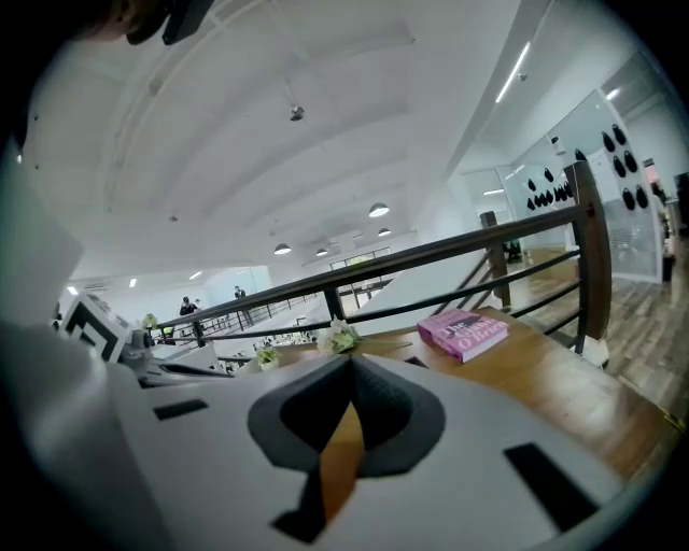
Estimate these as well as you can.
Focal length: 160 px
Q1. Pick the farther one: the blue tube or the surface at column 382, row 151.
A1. blue tube not found

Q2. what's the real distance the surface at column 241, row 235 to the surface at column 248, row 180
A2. 204 centimetres

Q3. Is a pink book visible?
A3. yes

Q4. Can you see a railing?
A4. yes

